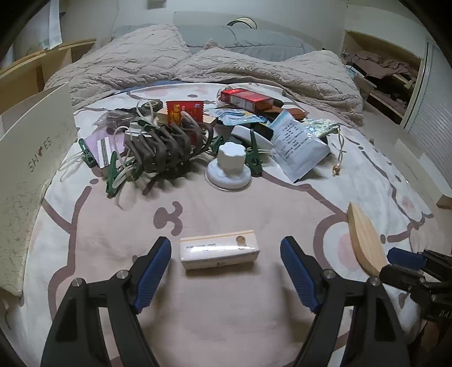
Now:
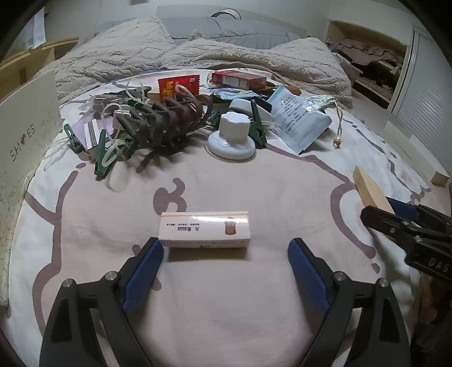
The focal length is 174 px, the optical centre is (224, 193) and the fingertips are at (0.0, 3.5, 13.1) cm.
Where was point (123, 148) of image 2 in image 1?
[132, 169]
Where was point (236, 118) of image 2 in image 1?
[233, 151]
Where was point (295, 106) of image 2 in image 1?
[296, 133]
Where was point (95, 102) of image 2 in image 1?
[108, 119]
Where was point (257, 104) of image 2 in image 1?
[256, 132]
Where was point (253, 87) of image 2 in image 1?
[259, 108]
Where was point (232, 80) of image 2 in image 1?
[238, 101]
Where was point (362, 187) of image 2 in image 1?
[351, 220]
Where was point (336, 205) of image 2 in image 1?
[320, 237]
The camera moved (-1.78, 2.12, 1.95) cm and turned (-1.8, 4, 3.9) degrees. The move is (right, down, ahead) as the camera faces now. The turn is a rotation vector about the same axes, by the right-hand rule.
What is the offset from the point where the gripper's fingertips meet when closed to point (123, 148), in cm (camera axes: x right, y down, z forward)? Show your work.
Match in image 1: (132, 169)
Lens distortion: too large to triangulate
Depth by eye ≈ 15.4 cm
Right of the camera ≈ -10.4 cm
Down from the camera ≈ -4.7 cm
From the fingertips = (right, down, depth) - fingertips = (-10.4, -4.7, 15.4) - (0.0, 3.5, 13.1) = (-10.4, -8.2, 2.3) cm
Would closing now pinch that exact spot? no
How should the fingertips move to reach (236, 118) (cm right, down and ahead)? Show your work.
Match in image 1: (233, 151)
Lens distortion: too large to triangulate
Depth by eye ≈ 15.2 cm
Right of the camera ≈ 1.2 cm
Down from the camera ≈ -7.0 cm
From the fingertips = (right, down, depth) - fingertips = (1.2, -7.0, 15.2) - (0.0, 3.5, 13.1) = (1.2, -10.5, 2.1) cm
Would closing now pinch that exact spot? no
